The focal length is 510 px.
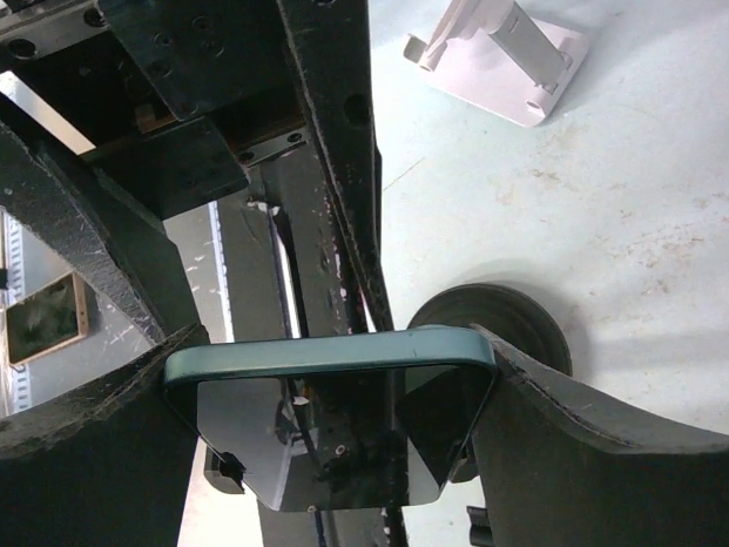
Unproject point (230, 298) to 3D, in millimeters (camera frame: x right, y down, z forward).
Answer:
(-123, 23, 457)

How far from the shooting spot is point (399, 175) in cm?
39.1

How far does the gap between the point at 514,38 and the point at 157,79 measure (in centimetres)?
22.5

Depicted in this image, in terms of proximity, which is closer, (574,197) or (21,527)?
(21,527)

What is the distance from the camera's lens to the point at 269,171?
451 millimetres

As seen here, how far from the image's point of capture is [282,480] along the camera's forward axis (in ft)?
0.494

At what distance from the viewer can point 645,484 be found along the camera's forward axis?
60 millimetres

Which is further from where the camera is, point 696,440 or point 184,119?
point 184,119

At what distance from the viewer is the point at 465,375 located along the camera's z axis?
10.5cm

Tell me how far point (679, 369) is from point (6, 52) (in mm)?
340

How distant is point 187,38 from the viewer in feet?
0.410

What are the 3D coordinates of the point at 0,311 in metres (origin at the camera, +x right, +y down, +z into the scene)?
(-0.495, 0.052, 0.653)

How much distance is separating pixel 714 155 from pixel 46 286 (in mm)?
650

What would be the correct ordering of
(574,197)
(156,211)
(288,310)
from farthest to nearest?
(288,310)
(574,197)
(156,211)

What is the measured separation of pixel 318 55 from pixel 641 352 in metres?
0.273

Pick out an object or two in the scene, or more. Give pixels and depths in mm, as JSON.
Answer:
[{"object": "teal phone", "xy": [326, 356], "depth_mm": 98}, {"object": "phone stand", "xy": [503, 78], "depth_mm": 349}, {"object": "white stand", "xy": [503, 42], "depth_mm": 288}]

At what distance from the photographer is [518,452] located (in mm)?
101

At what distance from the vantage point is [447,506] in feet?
1.163
